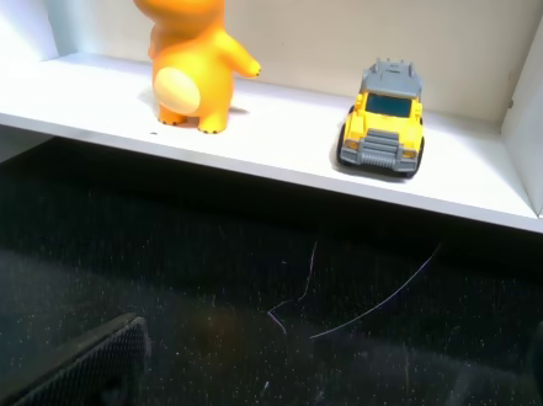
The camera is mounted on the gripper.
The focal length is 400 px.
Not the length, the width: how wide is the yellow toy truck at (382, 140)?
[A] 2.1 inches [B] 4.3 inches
A

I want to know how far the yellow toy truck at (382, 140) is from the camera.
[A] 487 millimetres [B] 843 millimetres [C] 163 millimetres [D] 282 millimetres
D

